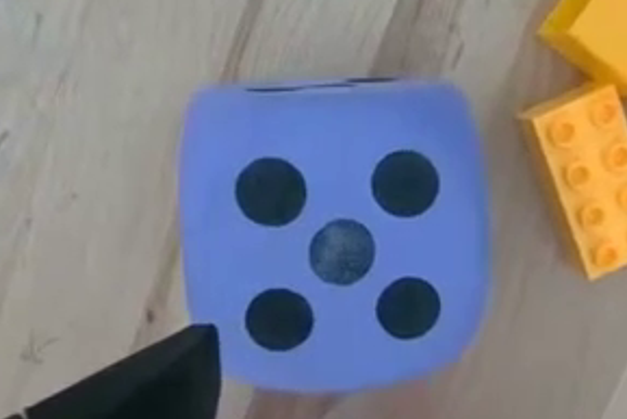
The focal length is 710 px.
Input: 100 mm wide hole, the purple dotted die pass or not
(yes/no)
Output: yes
